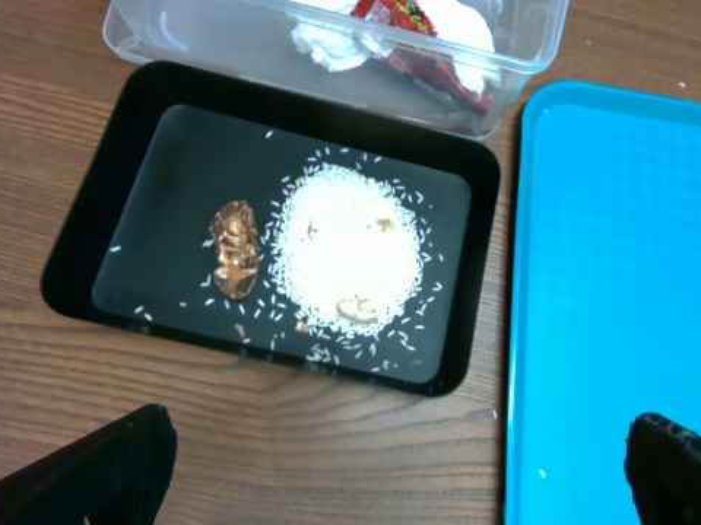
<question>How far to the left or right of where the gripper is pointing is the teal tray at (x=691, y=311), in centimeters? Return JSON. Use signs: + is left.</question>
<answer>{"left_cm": -23.1}</answer>
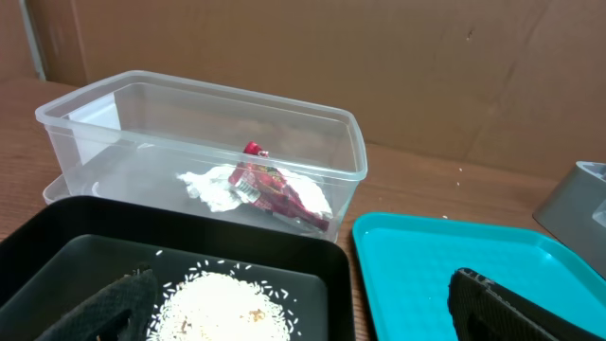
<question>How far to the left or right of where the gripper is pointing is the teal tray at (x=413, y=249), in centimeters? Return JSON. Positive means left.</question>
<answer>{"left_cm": -13.1}</answer>
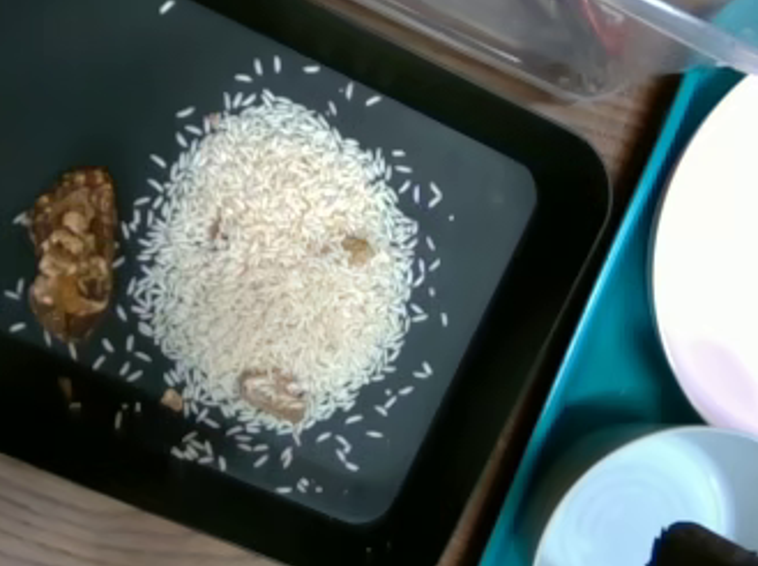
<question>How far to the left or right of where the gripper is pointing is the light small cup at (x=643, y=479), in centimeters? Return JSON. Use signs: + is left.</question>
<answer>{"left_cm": -14.8}</answer>
